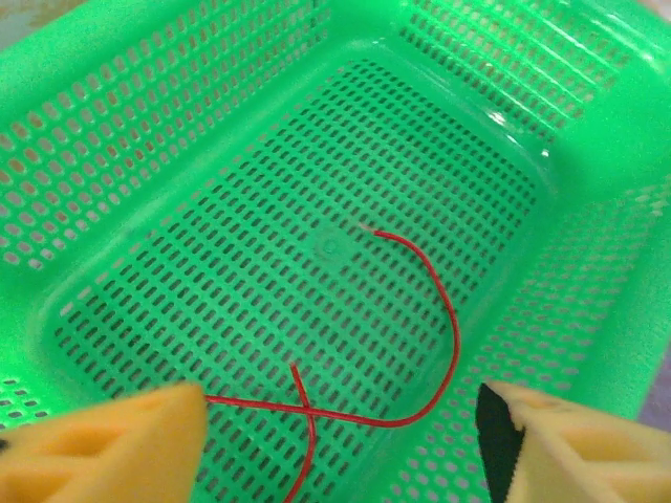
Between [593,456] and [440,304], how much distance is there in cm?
17.6

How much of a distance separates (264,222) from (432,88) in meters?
0.161

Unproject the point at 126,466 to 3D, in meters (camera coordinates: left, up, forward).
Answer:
(0.033, -0.035, 0.066)

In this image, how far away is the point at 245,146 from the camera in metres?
0.266

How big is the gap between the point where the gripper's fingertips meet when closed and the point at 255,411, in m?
0.136

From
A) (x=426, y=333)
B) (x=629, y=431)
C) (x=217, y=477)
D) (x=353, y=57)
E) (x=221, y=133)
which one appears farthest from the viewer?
(x=353, y=57)

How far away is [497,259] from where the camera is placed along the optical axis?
262 millimetres

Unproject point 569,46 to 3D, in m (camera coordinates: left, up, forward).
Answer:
(-0.141, 0.121, 0.241)

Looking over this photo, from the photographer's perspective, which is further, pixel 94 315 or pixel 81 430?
pixel 94 315

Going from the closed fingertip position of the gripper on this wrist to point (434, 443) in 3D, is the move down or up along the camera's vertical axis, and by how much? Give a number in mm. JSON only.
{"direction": "down", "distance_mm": 57}

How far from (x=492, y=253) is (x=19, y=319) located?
270mm

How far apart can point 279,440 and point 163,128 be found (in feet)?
0.587

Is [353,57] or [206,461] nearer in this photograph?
[206,461]

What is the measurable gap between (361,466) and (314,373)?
0.052 meters

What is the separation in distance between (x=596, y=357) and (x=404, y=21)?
25.0 centimetres

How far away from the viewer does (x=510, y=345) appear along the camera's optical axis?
0.210m

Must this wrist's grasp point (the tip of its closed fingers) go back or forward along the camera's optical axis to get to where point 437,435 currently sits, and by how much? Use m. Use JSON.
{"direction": "forward", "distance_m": 0.106}

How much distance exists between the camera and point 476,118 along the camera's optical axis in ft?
0.971

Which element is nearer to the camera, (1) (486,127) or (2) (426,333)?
(2) (426,333)

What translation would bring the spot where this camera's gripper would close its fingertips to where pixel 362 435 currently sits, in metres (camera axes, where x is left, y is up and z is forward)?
(-0.015, -0.061, 0.122)

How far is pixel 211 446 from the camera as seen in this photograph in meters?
0.207

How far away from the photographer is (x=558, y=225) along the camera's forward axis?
0.265m

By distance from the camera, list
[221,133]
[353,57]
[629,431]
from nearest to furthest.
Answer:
[629,431] → [221,133] → [353,57]

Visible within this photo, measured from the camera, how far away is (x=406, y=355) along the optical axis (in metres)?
0.233

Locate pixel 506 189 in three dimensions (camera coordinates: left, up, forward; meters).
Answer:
(-0.120, 0.043, 0.280)

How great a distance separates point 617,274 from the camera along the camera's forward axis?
0.187 metres

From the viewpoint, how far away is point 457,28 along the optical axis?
27.5cm
